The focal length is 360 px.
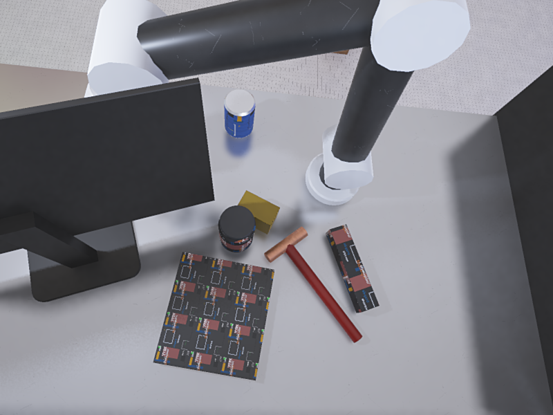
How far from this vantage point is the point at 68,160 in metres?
0.446

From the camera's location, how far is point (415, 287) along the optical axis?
0.858m

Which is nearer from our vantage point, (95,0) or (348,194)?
(348,194)

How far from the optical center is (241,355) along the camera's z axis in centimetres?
74.4

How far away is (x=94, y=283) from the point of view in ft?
2.518

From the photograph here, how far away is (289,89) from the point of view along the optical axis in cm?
191.5

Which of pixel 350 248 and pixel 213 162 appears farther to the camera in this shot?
pixel 213 162

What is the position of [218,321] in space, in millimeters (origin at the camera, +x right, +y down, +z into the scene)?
(-122, 241, 759)

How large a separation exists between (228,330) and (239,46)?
1.817 feet

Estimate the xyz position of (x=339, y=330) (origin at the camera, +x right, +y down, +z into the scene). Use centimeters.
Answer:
(14.1, 27.4, 80.5)

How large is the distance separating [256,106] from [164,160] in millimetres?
507

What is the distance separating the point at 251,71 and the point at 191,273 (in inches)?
56.42

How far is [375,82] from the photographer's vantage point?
0.510 meters

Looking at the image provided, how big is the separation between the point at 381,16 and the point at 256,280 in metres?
0.570

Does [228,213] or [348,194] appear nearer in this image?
[228,213]

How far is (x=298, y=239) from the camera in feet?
2.751

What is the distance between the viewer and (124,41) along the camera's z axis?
1.532 ft

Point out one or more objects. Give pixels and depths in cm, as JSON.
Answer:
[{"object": "box", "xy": [352, 269], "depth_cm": 81.6}, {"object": "hammer", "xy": [312, 279], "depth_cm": 81.0}, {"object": "can", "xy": [239, 113], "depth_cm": 83.1}]
